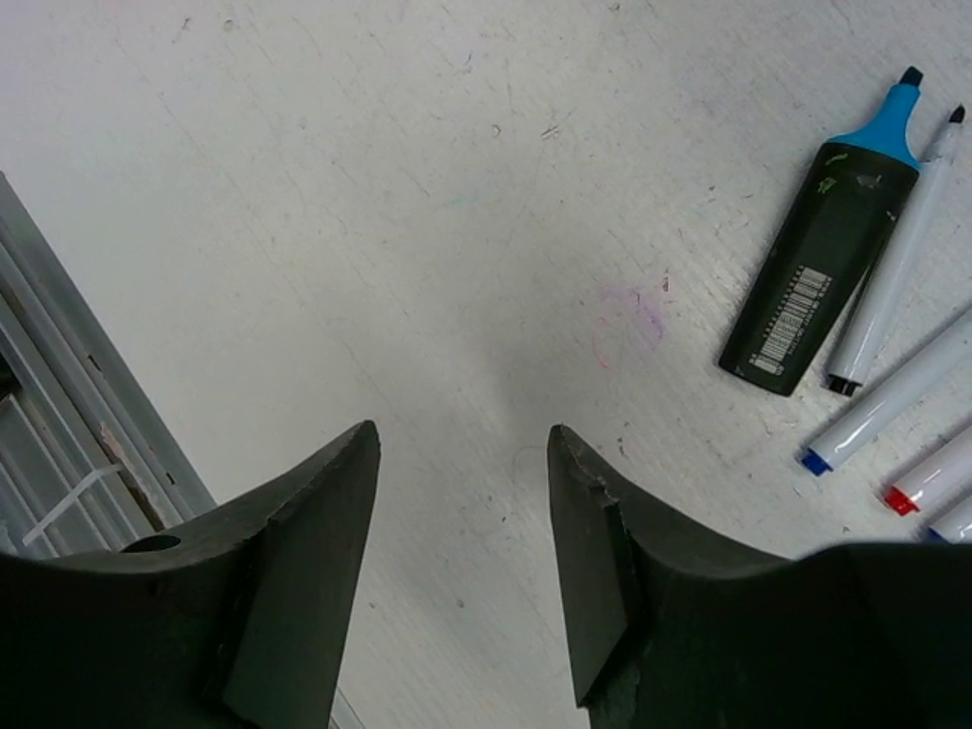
How far would the fingers have to move in a straight line to touch the uncapped blue-tipped highlighter at [820, 258] in meters?
=> 0.118 m
